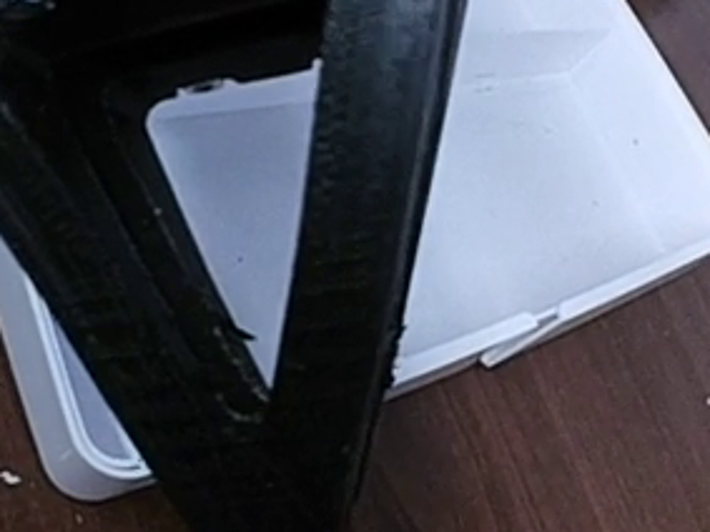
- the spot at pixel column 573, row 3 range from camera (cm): 35.7
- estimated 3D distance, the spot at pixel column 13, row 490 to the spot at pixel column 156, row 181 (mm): 120
